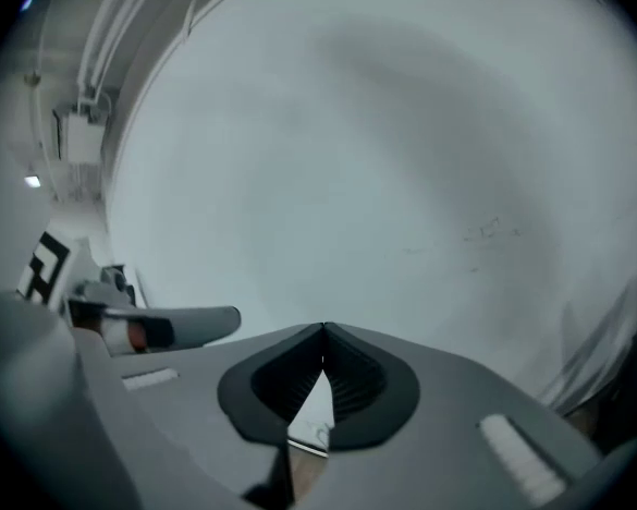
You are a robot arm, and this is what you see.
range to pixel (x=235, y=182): 32 cm
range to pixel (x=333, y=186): 25 cm
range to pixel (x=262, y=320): 40 cm
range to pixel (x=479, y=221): 17 cm
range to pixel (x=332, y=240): 27 cm
